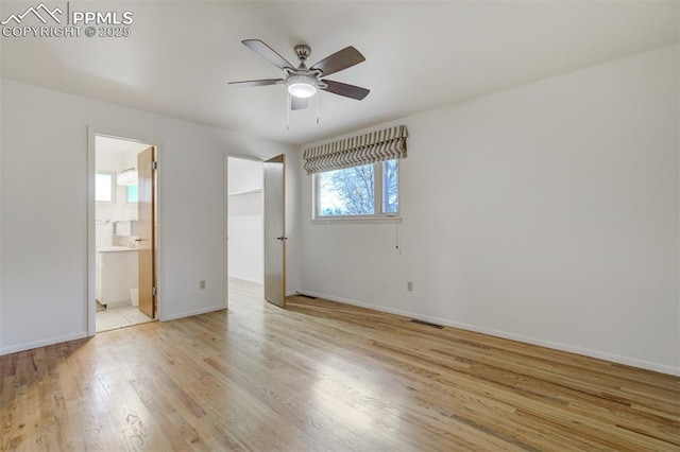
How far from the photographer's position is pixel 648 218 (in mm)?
2486

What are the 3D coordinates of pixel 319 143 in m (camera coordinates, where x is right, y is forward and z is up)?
(-0.33, 5.03, 1.33)

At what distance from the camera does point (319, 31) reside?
7.06 ft

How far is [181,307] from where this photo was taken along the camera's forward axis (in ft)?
13.0

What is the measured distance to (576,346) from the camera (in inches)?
110

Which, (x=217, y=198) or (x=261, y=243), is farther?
(x=261, y=243)

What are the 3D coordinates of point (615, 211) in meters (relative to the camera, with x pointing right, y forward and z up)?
(2.31, 2.61, 0.12)

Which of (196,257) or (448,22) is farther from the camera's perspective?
(196,257)

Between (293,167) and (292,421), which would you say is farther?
(293,167)

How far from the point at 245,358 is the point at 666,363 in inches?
133

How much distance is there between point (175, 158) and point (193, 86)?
4.09ft

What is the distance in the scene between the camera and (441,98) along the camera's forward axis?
132 inches

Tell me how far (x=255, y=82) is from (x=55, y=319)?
304 cm

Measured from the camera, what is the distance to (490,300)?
3289mm

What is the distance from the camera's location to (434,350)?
114 inches

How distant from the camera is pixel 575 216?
2.79 metres

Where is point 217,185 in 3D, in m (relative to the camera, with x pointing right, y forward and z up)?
(-1.69, 4.29, 0.56)

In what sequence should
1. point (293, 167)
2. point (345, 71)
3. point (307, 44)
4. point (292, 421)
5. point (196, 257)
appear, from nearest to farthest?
1. point (292, 421)
2. point (307, 44)
3. point (345, 71)
4. point (196, 257)
5. point (293, 167)

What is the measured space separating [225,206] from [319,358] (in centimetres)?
259

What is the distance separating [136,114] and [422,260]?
3.78 metres

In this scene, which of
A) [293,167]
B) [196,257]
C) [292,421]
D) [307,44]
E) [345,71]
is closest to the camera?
[292,421]

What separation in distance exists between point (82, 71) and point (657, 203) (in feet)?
15.9

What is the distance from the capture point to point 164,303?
3805 mm
